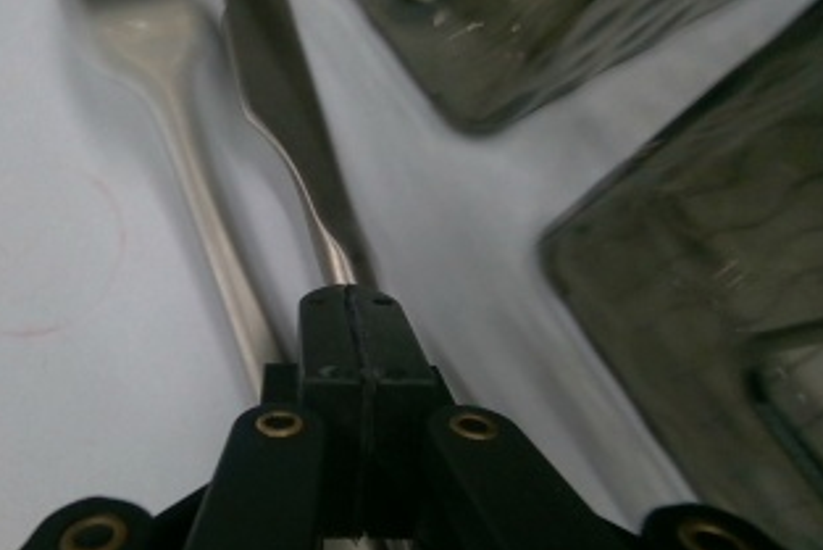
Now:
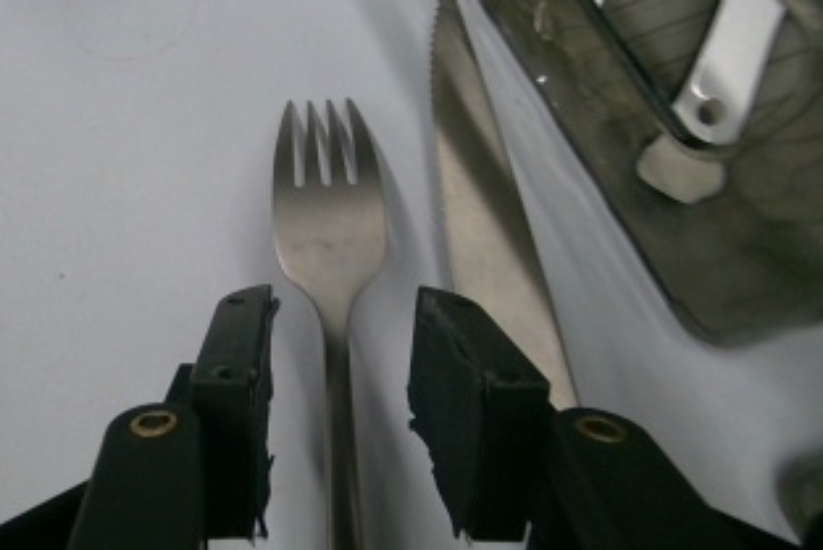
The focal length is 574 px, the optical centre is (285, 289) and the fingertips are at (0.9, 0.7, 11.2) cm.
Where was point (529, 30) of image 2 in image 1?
out of view
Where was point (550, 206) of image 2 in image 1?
[311, 26]
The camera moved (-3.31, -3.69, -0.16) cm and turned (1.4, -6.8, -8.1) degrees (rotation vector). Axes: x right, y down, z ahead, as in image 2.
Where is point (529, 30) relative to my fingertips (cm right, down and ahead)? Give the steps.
Match in image 1: out of view, so can't triangulate
Depth by eye: about 14.4 cm
Right of the camera = (x - centre x) * depth / focal length = (529 - 285) * 14.4 / 574 = 6.1 cm
Down from the camera = (y - centre y) * depth / focal length = (30 - 289) * 14.4 / 574 = -6.5 cm
From the fingertips = (right, down, depth) - fingertips = (6.1, -6.5, 14.4) - (0.9, 0.7, 11.2) = (5.2, -7.2, 3.2) cm
Between the fingers? no
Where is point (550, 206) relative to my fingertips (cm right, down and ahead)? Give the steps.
Match in image 1: (311, 26)
Lens distortion: small
Corrected for the turn = (311, 26) rotated by (-1.4, 6.8, 8.1) degrees = (415, 50)
Disparity in y = 50 - 206 = -156 px
Pixels from centre = 50 - 289 = -239 px
Depth = (focal length * move down - pixels from centre * move ahead) / disparity = (574 * (-3.69) - (-239) * (-0.16)) / (-156) = (-2118.06 - 38.24) / (-156) = -2156.3 / (-156) = 13.8 cm
Right of the camera = (x - centre x) * depth / focal length = (550 - 285) * 13.8 / 574 = 6.4 cm
Down from the camera = (y - centre y) * depth / focal length = (206 - 289) * 13.8 / 574 = -2.0 cm
From the fingertips = (right, down, depth) - fingertips = (6.4, -2.0, 13.8) - (0.9, 0.7, 11.2) = (5.5, -2.7, 2.6) cm
Between the fingers? no
